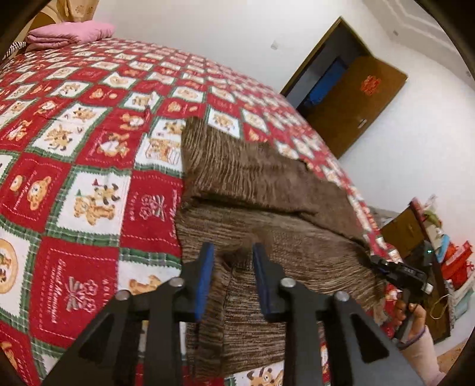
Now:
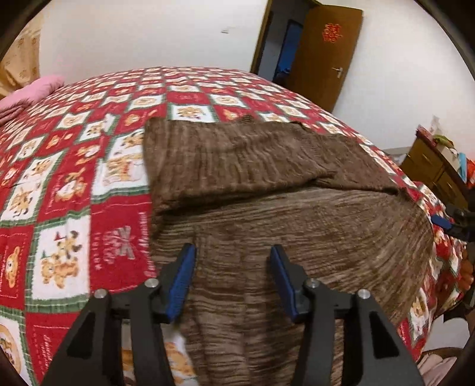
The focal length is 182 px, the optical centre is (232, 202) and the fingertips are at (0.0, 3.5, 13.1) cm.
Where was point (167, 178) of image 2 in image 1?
[201, 174]
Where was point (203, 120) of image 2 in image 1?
[232, 133]
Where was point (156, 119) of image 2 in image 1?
[197, 119]
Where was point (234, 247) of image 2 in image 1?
[232, 236]
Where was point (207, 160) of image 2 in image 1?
[230, 170]
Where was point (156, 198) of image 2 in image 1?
[191, 185]
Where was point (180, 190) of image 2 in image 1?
[209, 186]
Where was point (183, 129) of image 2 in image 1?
[217, 137]
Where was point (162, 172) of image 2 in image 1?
[198, 168]
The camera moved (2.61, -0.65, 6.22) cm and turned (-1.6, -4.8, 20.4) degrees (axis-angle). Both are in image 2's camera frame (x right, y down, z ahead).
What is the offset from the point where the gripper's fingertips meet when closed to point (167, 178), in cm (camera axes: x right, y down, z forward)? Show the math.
In image 1: (201, 174)
Lens distortion: too large to triangulate
Depth by eye ~ 15.6 cm
Right of the camera ~ -5.8 cm
Down from the camera ~ -2.1 cm
From the fingertips = (right, down, depth) - fingertips = (-5.8, -2.1, 15.6) - (0.0, 3.5, 13.1) = (-5.8, -5.6, 2.5) cm
Would the fingertips close on that exact spot? no
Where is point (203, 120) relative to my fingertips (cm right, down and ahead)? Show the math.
In image 1: (232, 133)
Lens distortion: small
Without the rotation = (232, 133) rotated by (1.6, 4.8, -20.4) degrees = (222, 129)
Parallax in x = 222 - 203 = 19 px
Pixels from centre = 222 - 232 = -10 px
Depth = (focal length * move right - pixels from centre * move ahead) / parallax = (182 * 2.61 - (-10) * 6.22) / 19 = (475.02 - (-62.2)) / 19 = 537.22 / 19 = 28.3 cm
Right of the camera ~ -4.9 cm
Down from the camera ~ -13.8 cm
From the fingertips = (right, down, depth) - fingertips = (-4.9, -13.8, 28.3) - (0.0, 3.5, 13.1) = (-4.9, -17.3, 15.2) cm
Would the fingertips close on that exact spot? no
